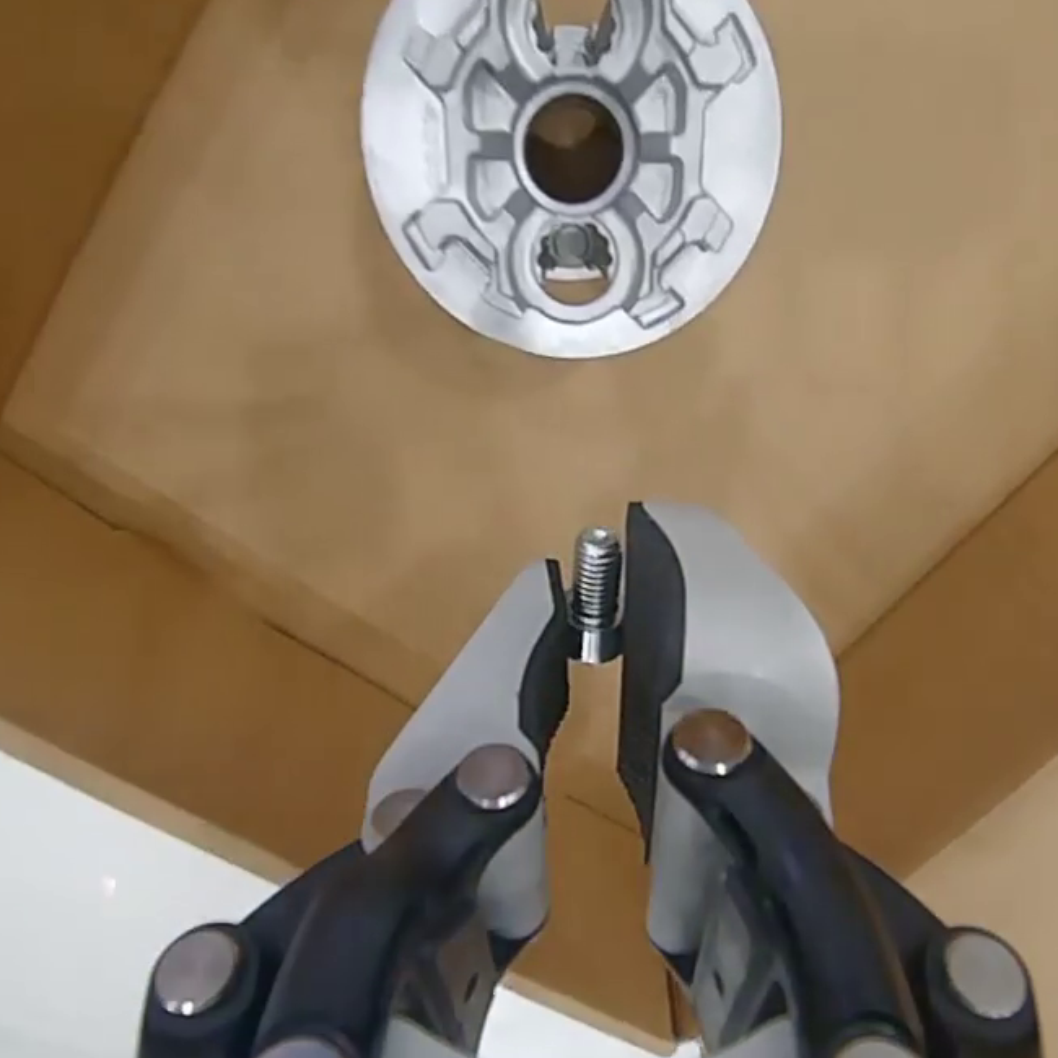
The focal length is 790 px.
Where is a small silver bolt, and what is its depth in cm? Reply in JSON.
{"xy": [594, 596], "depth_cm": 12.0}
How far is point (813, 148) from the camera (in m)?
0.16
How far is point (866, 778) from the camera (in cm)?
19.1
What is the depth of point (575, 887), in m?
0.20
